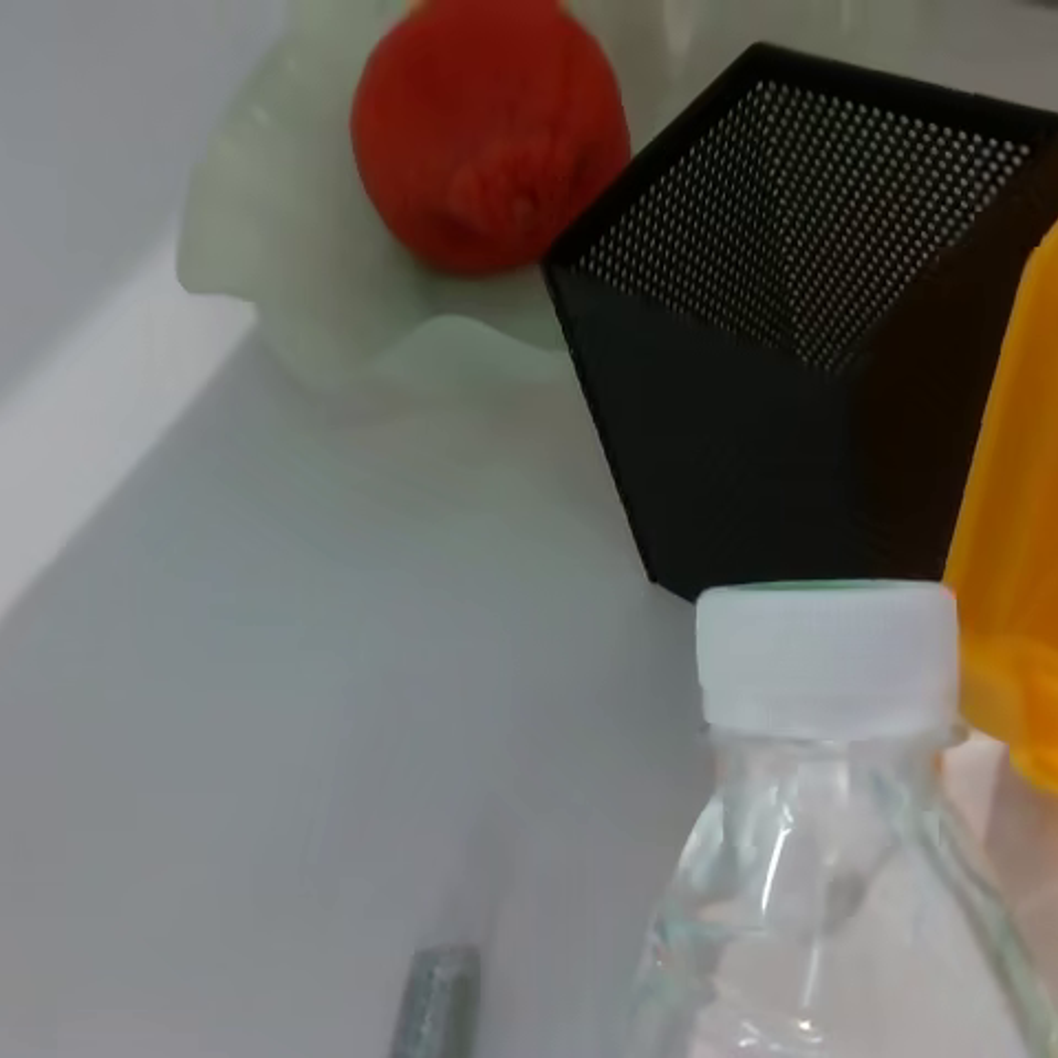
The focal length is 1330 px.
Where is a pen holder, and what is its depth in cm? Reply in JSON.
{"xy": [812, 329], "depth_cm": 32.6}
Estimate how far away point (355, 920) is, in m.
0.303
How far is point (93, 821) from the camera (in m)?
0.342
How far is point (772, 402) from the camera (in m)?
0.238
